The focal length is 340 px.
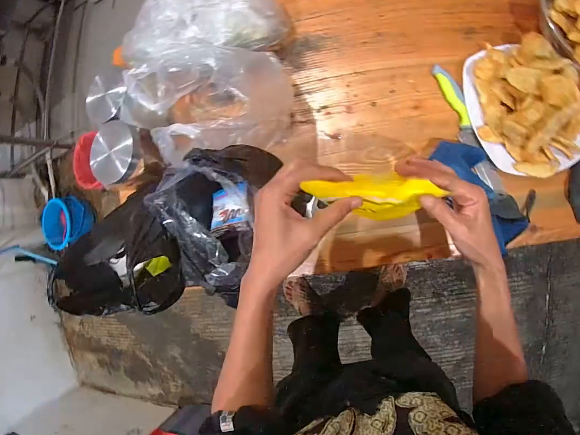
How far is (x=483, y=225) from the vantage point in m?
0.309

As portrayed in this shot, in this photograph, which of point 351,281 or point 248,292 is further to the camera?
point 351,281

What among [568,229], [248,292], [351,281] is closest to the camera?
[248,292]

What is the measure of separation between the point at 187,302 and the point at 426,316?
3.380ft

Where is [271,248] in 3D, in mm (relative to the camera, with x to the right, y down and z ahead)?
(-17, 28, 303)

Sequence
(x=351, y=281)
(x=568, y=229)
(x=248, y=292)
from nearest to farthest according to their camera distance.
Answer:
(x=248, y=292), (x=568, y=229), (x=351, y=281)

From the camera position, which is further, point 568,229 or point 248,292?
point 568,229

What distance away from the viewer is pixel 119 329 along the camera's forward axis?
1606mm

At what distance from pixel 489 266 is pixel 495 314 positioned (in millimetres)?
61

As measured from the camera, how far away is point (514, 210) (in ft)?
1.503

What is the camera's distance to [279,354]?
1.439m

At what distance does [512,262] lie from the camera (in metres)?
1.108

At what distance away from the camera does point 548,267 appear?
41.91 inches

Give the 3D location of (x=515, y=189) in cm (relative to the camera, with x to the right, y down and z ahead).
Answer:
(37.1, -5.7, 46.3)

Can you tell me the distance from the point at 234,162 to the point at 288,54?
0.287 metres

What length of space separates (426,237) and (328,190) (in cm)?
30.7

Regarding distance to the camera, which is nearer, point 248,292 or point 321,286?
point 248,292

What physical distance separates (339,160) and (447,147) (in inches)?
7.02

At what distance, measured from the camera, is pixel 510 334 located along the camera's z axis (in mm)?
306

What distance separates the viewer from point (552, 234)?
443 millimetres

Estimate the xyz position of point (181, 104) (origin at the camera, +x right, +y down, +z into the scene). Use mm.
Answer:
(-210, -218, 593)

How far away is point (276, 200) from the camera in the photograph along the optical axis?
30.1 cm

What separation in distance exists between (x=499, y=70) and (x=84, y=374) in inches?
94.51
